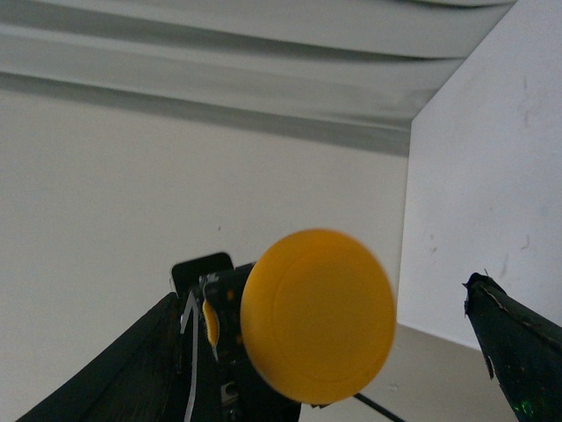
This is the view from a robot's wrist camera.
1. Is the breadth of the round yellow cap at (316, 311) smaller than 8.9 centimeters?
Yep.
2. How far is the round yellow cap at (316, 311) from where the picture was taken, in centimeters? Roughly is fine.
8 centimeters.
